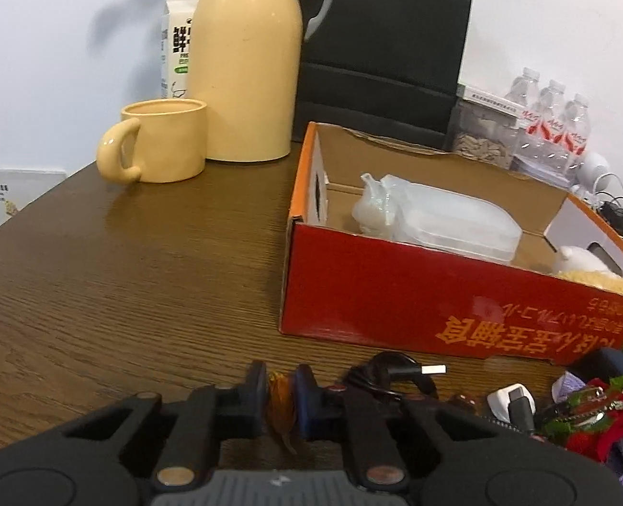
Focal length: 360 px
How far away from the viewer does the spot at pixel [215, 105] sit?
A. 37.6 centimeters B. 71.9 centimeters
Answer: A
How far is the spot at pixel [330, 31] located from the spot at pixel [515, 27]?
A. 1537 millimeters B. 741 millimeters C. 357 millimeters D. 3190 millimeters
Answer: C
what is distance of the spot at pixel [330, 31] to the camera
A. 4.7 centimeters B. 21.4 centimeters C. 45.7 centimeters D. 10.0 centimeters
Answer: C
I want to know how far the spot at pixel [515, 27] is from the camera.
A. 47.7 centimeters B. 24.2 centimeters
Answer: A
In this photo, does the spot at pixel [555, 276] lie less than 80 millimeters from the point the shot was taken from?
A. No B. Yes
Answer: A
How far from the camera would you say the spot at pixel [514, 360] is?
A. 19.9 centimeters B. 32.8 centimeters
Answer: A
